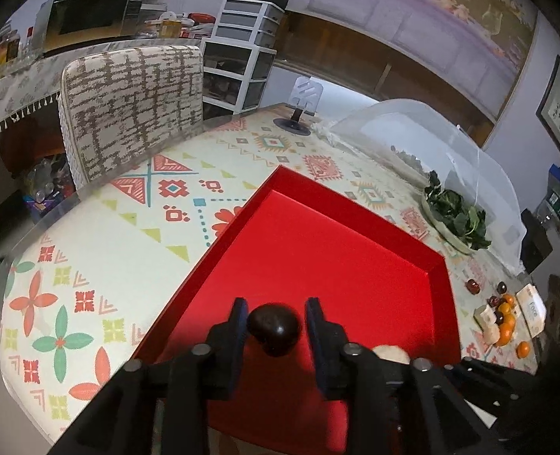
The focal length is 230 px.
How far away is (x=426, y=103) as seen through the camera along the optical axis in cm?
113.7

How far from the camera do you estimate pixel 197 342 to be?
0.416 ft

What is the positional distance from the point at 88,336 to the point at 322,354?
0.473 feet

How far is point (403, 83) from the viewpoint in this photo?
3.697 ft

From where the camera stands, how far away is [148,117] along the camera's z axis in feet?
1.353

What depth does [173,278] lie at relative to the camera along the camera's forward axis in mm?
155

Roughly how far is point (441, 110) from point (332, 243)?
1.552 metres

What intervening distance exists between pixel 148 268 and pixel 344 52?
5.433ft

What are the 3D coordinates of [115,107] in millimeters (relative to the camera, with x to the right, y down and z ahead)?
(-307, -235, 318)

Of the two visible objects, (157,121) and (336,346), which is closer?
(336,346)

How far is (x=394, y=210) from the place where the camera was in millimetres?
350

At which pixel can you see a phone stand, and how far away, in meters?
(302, 100), 0.410 meters

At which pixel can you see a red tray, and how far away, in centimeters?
(336,252), 22.6 centimeters

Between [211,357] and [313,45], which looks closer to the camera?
[211,357]

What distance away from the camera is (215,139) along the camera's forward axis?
0.324m

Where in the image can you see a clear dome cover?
(431,146)

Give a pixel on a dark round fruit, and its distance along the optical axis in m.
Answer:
(274, 329), 0.102 m

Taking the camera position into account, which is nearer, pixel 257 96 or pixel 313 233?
pixel 313 233

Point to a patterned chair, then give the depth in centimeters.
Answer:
(131, 104), 35.0 centimeters

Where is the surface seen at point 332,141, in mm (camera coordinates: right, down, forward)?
(109, -180, 455)

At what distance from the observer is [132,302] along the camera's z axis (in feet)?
0.428

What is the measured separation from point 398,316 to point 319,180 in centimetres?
21.0
